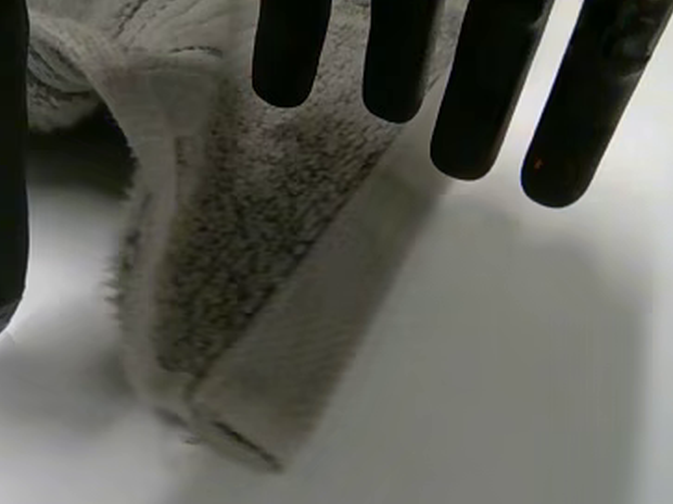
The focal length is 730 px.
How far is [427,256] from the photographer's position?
6.55 inches

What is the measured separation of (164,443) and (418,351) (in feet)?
0.172

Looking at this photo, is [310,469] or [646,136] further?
[646,136]

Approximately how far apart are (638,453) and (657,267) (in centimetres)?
5.8

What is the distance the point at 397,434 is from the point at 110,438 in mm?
51

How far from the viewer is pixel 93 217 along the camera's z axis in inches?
6.36

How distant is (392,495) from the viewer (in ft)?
0.404

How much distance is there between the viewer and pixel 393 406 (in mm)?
136

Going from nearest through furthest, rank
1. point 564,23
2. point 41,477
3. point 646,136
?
point 41,477 → point 646,136 → point 564,23

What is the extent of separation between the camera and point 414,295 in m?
0.157

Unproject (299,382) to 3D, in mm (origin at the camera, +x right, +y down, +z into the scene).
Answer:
(-7, 24, 135)

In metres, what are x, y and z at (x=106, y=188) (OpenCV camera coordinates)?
(-0.054, -0.015, 0.169)

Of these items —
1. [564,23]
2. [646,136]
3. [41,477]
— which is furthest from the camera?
[564,23]

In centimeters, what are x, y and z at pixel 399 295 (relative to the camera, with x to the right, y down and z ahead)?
(1.3, 0.9, 15.6)

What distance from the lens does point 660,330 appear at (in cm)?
16.2

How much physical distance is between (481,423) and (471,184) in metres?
0.074

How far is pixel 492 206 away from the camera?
18.6cm

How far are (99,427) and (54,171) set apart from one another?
72 millimetres

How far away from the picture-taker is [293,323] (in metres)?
0.143

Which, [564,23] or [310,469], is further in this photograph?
[564,23]

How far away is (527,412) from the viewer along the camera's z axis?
139mm

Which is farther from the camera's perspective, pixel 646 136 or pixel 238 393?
pixel 646 136

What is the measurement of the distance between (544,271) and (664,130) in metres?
0.101
